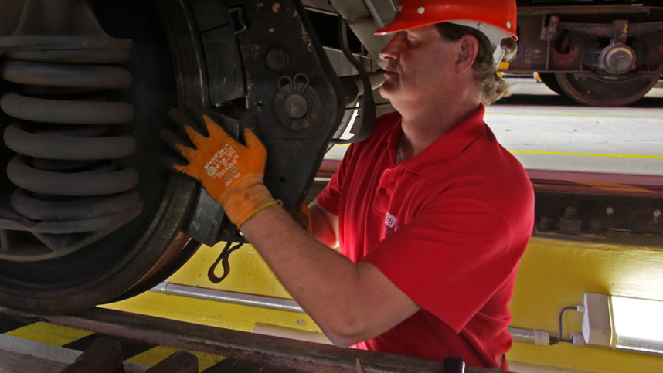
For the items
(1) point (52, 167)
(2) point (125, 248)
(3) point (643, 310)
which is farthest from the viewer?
(3) point (643, 310)

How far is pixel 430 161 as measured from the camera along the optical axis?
181 centimetres

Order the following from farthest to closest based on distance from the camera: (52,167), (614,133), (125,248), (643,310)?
(614,133), (643,310), (125,248), (52,167)

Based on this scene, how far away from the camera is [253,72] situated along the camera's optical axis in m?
1.62

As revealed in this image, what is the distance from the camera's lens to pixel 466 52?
1892 millimetres

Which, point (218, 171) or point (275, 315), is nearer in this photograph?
point (218, 171)

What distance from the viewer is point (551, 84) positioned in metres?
7.37

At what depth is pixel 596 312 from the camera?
12.3 feet

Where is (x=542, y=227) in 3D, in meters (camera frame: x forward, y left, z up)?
(4.40, -1.35, -0.26)

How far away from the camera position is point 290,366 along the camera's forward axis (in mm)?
1673

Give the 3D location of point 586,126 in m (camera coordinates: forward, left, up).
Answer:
(8.17, -3.04, 0.75)

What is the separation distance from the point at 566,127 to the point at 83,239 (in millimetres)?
7404

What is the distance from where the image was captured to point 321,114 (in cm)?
159

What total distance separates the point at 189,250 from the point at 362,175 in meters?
0.66

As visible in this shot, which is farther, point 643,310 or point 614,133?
point 614,133

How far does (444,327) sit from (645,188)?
3.48 meters

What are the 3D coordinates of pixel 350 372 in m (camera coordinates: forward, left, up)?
(1.65, -0.04, -0.47)

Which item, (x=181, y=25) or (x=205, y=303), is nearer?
(x=181, y=25)

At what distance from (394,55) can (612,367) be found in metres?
2.61

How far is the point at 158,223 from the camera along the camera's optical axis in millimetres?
1707

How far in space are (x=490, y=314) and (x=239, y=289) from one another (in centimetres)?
241

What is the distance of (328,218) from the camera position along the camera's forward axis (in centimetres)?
244

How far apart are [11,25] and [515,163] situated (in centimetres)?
136
